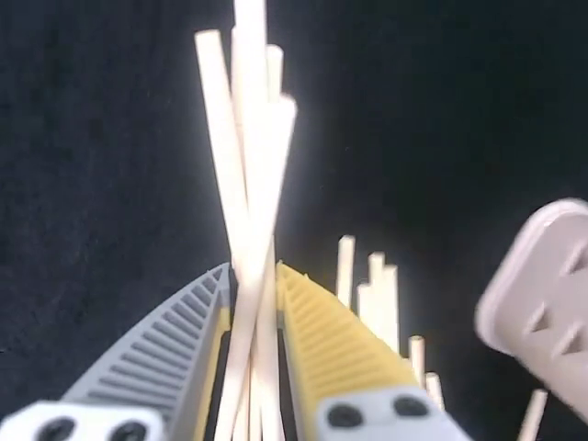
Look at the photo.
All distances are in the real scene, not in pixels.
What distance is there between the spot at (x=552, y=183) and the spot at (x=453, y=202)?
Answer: 1.8 in.
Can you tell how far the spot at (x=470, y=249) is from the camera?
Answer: 7.3 in.
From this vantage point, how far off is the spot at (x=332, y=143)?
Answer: 6.7 in.
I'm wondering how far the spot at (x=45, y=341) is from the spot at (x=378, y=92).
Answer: 6.8 in.
